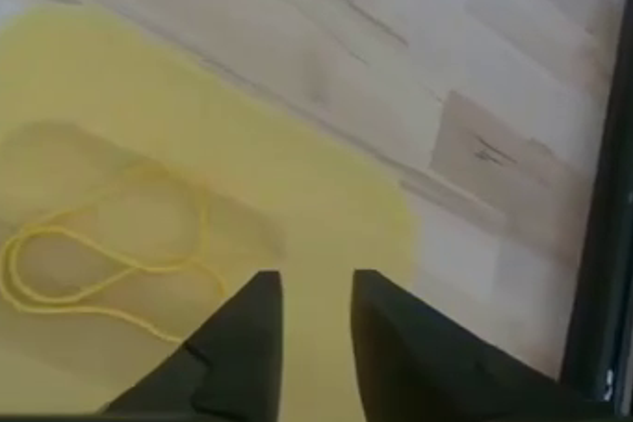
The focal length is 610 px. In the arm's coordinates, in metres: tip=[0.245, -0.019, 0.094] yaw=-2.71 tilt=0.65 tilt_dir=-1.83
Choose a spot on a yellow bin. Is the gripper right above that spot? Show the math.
Yellow bin: at (203, 186)
Going straight down, the gripper lands at: (146, 277)
Gap right in the image ≈ 0.022 m
Gap up in the image ≈ 0.033 m
Image right, in the arm's axes = (cos(yaw), sin(yaw)) = (cos(-2.71), sin(-2.71)) = (-0.908, -0.418)
Image up, in the arm's axes = (-sin(yaw), cos(yaw)) = (0.418, -0.908)
Move = gap right × image right + gap up × image up = 0.022 × (-0.908, -0.418) + 0.033 × (0.418, -0.908) = (-0.006, -0.039) m
Goal = tip + move = (0.245, -0.019) + (-0.006, -0.039) = (0.239, -0.058) m
Length of the move = √((-0.006)² + (-0.039)²) = 0.039 m
Lined up (within 0.02 m)? 0.039 ≥ 0.02, so no
